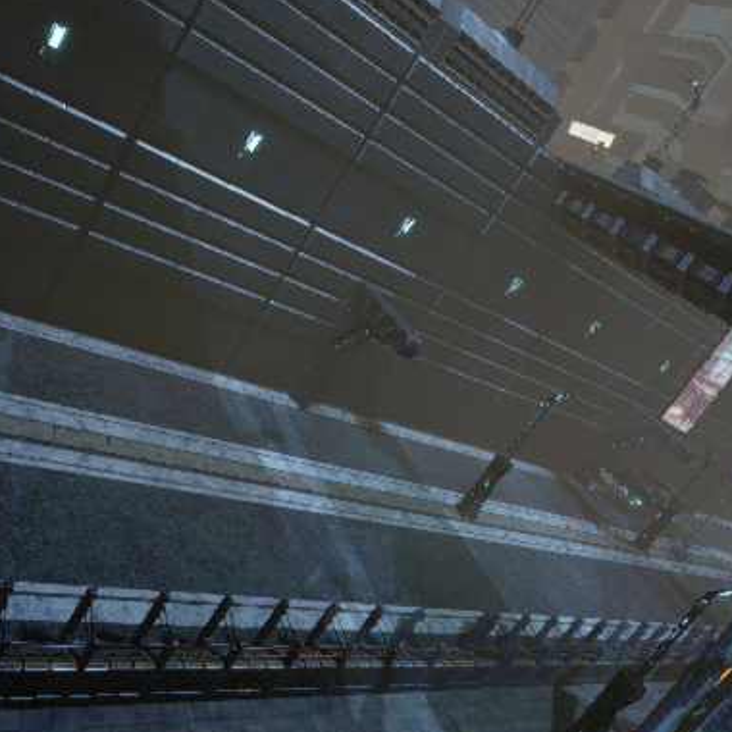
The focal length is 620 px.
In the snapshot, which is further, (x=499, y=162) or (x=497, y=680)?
(x=499, y=162)

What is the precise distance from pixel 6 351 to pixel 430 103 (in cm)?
1380

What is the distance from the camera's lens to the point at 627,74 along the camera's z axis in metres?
52.2

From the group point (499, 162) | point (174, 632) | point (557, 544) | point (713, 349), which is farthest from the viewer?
point (713, 349)

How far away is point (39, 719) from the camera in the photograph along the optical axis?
31.1 ft

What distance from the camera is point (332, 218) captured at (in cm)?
1916

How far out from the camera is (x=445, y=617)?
17.1 m

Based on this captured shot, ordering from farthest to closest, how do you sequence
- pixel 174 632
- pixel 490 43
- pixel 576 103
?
pixel 576 103, pixel 490 43, pixel 174 632

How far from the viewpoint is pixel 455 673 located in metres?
14.7

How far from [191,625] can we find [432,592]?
742 centimetres

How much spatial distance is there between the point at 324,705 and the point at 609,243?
50.4 ft

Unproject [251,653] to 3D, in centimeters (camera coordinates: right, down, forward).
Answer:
(-205, 496, 1185)

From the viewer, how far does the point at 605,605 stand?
907 inches

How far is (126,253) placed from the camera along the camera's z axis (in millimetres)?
16874

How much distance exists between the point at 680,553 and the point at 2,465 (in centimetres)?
3009

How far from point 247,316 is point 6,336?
6831mm

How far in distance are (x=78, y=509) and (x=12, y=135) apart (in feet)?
29.2

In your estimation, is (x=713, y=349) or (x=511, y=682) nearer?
(x=511, y=682)

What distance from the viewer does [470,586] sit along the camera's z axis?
1897 cm

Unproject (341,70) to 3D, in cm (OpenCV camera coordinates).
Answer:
(-68, -838, 1629)

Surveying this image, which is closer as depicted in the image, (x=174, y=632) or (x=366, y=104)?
(x=174, y=632)

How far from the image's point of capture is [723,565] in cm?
3526

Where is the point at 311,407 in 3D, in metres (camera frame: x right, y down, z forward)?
(-1.99, 1.31, 22.60)
